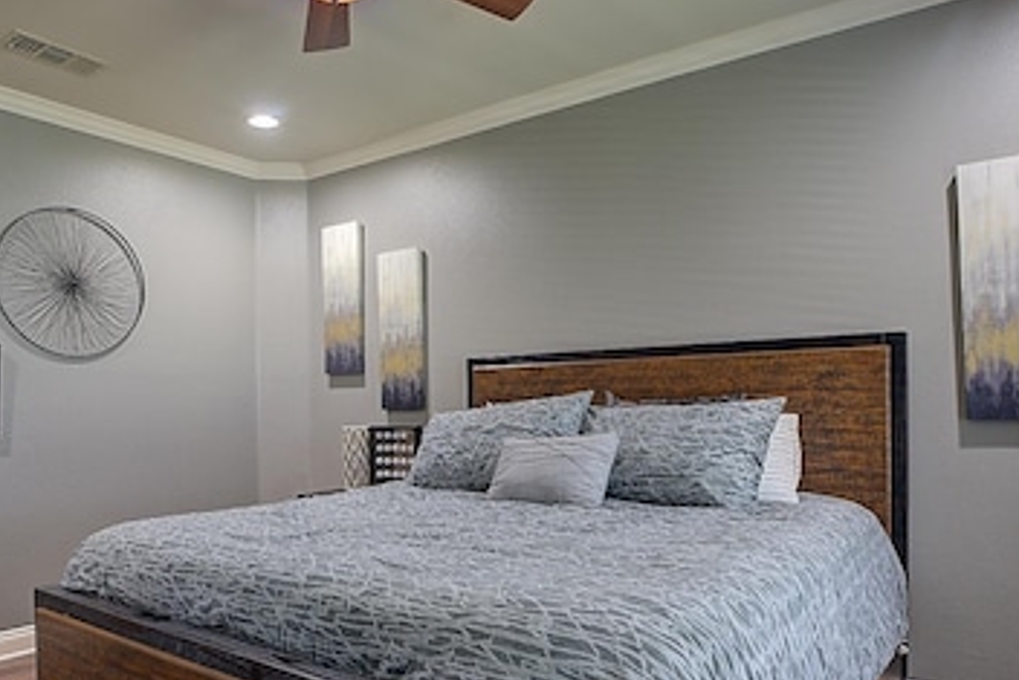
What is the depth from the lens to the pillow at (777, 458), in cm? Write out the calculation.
Edges: (790, 413), (777, 502)
Physical span across the line of sight ≈ 33.0 cm
Apparent span = √((790 - 777)² + (502 - 413)²) = 90 px
Focal length ≈ 780 px
Distance = focal length × physical span / apparent span = 780 × 33.0 / 90 = 286.0 cm
